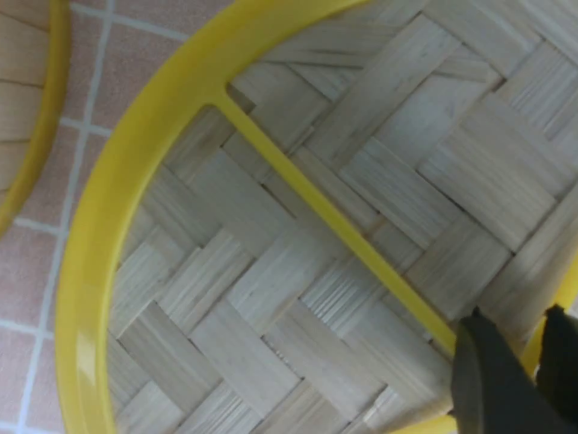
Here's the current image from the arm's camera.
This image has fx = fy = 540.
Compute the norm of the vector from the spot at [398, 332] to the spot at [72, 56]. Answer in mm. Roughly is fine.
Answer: 159 millimetres
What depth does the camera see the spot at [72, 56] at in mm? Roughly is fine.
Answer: 211 millimetres
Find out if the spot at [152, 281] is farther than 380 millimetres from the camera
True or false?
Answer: False
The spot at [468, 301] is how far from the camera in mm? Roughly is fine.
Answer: 137 millimetres
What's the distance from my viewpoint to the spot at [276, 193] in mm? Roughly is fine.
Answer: 147 millimetres
